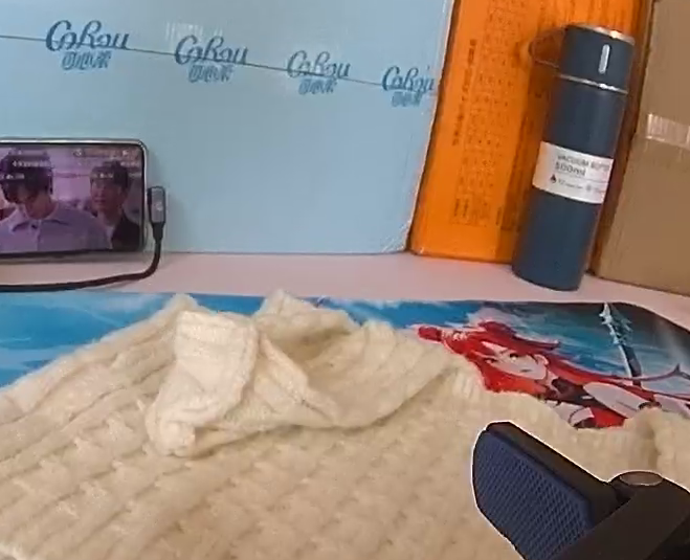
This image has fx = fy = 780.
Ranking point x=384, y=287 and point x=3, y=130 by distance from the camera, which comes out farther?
point x=384, y=287
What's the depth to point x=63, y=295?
42 cm
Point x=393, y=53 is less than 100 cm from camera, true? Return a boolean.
true
